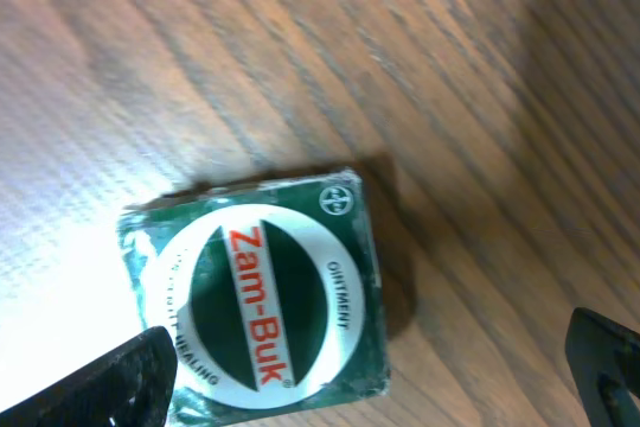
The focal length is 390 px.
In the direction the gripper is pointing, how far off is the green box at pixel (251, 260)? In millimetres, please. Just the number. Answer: 11
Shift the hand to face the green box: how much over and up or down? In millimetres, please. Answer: 27 left, 20 up
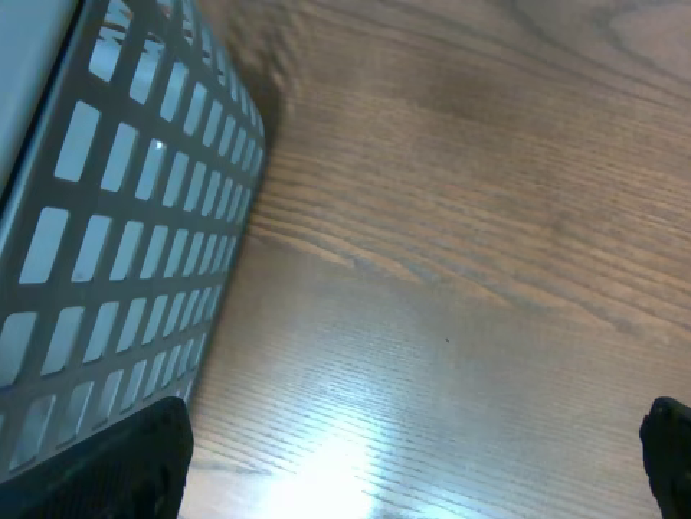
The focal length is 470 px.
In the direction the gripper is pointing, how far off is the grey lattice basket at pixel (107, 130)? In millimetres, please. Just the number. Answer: 103
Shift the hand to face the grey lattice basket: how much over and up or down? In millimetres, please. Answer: 111 left, 40 up
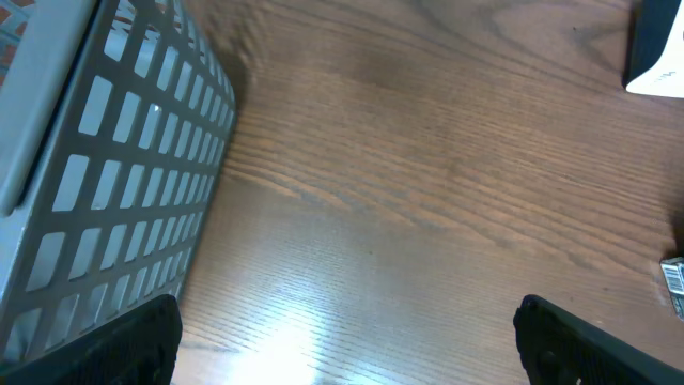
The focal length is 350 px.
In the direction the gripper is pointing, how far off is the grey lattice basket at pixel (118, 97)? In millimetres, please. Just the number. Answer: 103
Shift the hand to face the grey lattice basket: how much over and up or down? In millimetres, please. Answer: 111 left, 40 up
